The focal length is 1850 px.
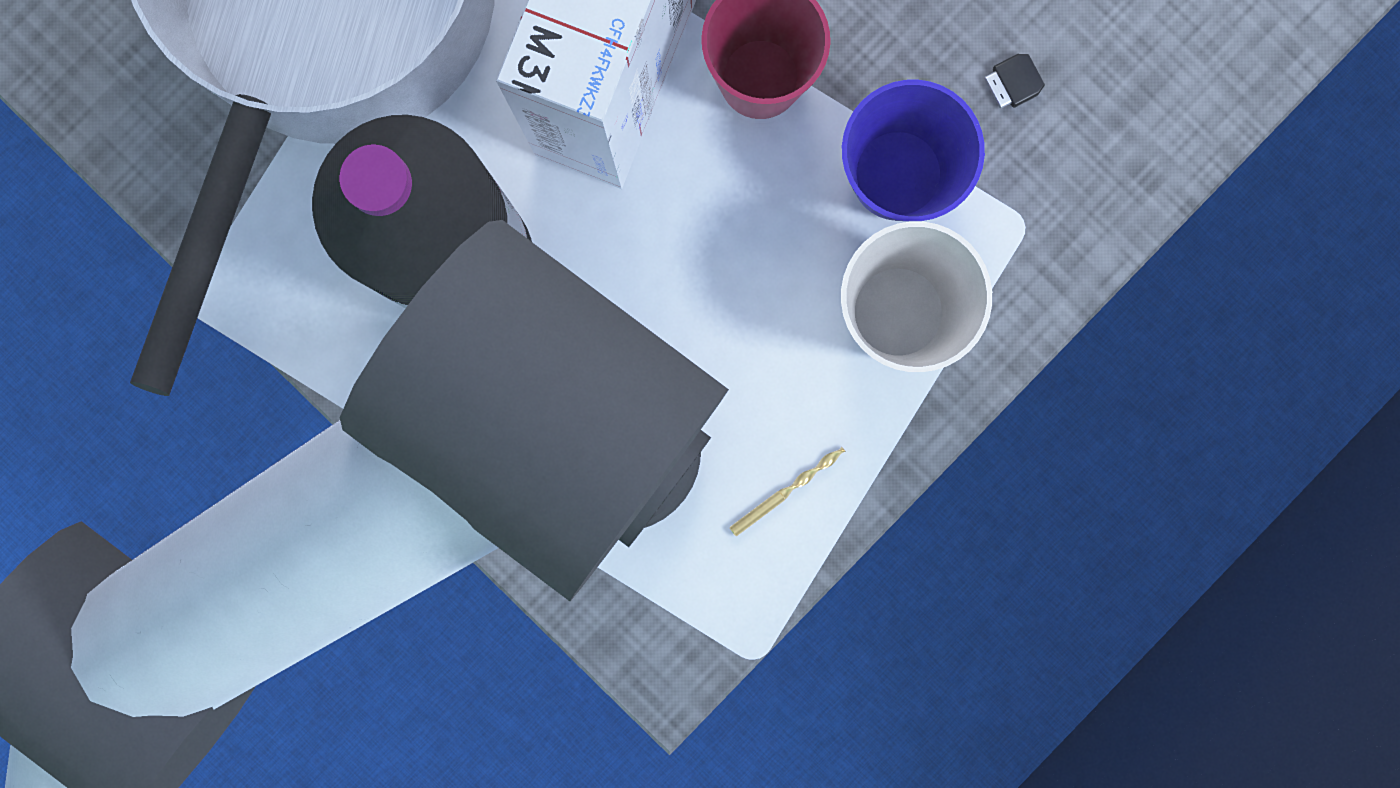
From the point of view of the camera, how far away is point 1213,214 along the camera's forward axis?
1832 mm

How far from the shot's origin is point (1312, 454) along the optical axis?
71.70 inches

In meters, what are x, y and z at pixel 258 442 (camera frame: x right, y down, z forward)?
(-0.434, 0.048, 1.823)

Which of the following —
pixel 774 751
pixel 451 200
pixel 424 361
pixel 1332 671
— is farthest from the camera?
pixel 774 751

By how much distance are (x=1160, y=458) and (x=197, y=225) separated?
3.600 feet

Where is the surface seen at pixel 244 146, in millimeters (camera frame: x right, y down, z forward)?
(-252, -137, 1027)

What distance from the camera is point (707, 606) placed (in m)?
1.132

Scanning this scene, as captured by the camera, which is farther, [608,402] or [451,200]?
[451,200]

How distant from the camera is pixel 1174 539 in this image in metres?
1.818

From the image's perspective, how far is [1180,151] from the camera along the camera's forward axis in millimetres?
1144

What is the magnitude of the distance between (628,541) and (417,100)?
0.303 meters

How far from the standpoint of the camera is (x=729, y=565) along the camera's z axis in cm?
113.3

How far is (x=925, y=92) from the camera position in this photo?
1070mm

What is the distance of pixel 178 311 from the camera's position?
1003 mm

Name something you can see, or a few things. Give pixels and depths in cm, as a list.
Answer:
- cup [765,52]: 114.3 cm
- bottle [403,202]: 84.3 cm

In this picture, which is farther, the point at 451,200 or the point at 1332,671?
the point at 1332,671

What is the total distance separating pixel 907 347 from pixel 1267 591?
0.671 m

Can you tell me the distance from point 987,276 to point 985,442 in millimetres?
800
